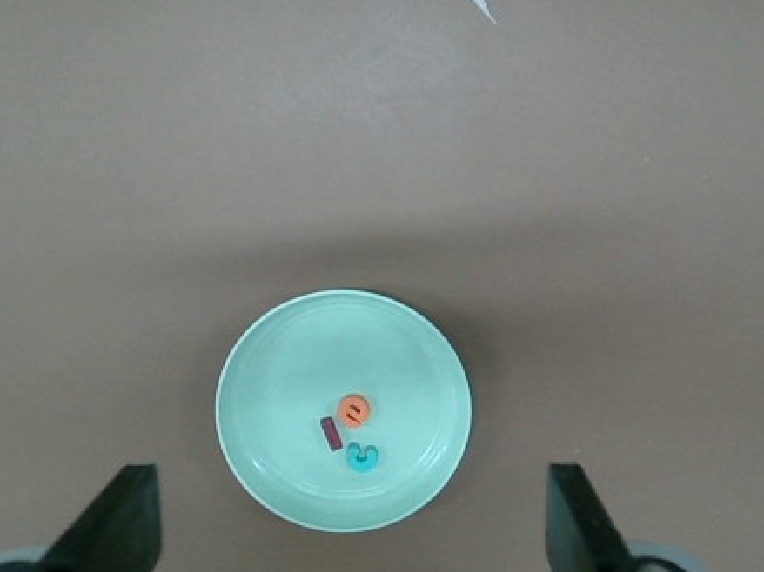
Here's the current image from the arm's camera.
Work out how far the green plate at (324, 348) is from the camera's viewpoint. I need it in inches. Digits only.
21.1
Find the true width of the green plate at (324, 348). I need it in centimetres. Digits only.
19.7
